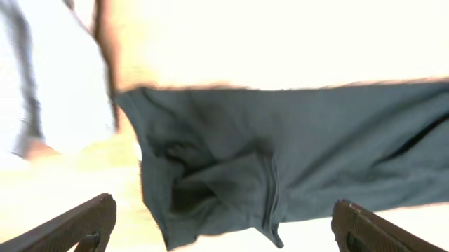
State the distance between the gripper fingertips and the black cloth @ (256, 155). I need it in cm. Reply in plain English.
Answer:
approx 25cm
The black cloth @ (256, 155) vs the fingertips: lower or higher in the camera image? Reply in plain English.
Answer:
The black cloth @ (256, 155) is higher in the camera image.
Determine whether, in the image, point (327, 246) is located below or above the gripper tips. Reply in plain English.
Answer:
Point (327, 246) appears below the gripper tips in the image.
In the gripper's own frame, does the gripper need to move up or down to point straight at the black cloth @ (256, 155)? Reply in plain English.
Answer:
It's down in the gripper's frame.
